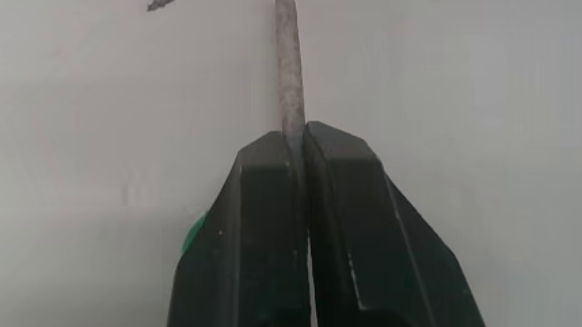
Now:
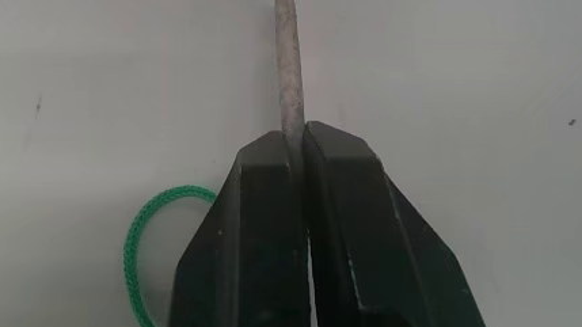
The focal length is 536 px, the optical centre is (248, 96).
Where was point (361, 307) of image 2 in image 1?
on the gripper
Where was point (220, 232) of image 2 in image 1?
on the gripper
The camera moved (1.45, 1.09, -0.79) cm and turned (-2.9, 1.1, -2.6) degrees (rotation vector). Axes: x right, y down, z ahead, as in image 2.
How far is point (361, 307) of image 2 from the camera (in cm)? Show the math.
Match in image 1: it moves with the camera, so can't triangulate
Depth by eye ≈ 5.9 cm
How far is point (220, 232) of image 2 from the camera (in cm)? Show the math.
Match in image 1: it moves with the camera, so can't triangulate
Depth by eye ≈ 7.1 cm
